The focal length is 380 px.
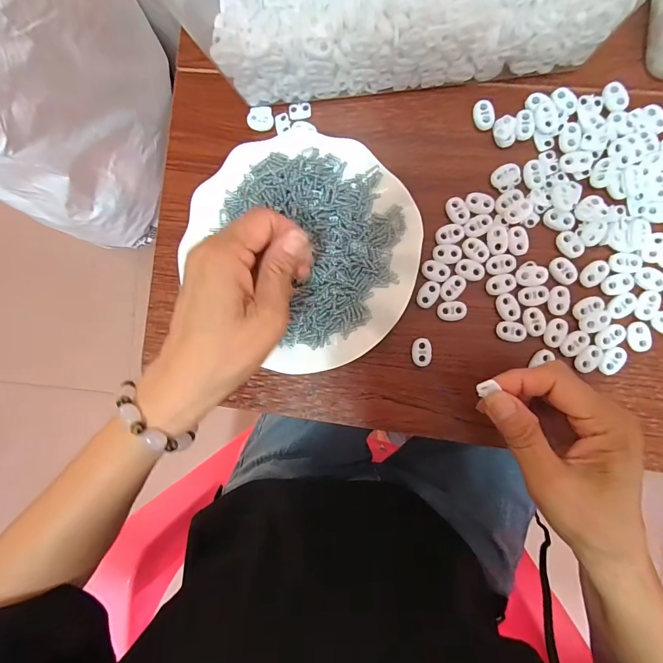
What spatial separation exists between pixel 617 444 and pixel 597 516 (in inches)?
1.68

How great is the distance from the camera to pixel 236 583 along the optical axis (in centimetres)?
35.5

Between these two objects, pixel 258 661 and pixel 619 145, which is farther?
pixel 258 661

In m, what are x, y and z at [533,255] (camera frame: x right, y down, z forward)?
(0.160, -0.060, 0.300)

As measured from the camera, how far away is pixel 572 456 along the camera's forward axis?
0.217 metres

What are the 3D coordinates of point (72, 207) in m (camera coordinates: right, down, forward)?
(-0.389, -0.186, 0.583)

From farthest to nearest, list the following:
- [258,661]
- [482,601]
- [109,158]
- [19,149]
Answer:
[109,158] > [19,149] > [482,601] > [258,661]

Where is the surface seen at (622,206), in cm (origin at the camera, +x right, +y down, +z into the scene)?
(22.4, -9.6, 29.1)

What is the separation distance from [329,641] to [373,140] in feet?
1.485

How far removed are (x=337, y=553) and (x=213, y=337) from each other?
0.291 m

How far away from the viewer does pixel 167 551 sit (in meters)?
0.402

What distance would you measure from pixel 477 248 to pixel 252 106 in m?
0.224

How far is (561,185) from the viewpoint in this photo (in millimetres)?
294

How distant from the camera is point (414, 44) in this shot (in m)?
0.261

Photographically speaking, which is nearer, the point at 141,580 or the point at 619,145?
the point at 619,145

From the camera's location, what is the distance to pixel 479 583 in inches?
14.75

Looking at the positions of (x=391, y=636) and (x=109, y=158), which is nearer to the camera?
(x=391, y=636)

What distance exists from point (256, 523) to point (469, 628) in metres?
0.229

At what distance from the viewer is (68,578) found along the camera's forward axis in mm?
250

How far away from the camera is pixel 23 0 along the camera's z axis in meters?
0.351

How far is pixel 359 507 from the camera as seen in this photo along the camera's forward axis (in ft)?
1.322

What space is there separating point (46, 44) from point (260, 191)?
0.304 meters

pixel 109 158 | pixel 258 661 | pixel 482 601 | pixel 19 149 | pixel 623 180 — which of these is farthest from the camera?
pixel 109 158
